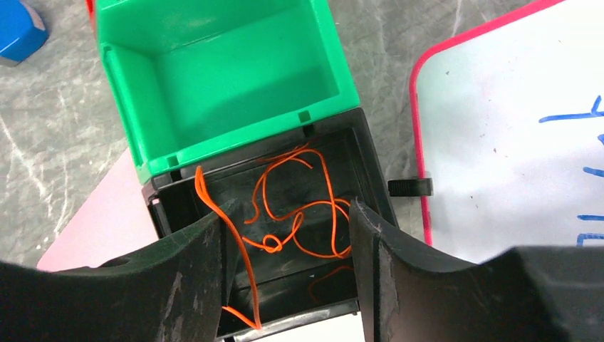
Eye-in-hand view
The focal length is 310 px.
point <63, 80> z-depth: 0.287 metres
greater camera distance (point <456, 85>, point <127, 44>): Point <127, 44>
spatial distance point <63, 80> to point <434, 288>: 0.360 metres
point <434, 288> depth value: 0.050 metres
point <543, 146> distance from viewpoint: 0.168 metres
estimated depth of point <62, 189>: 0.290 metres
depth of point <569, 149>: 0.160 metres
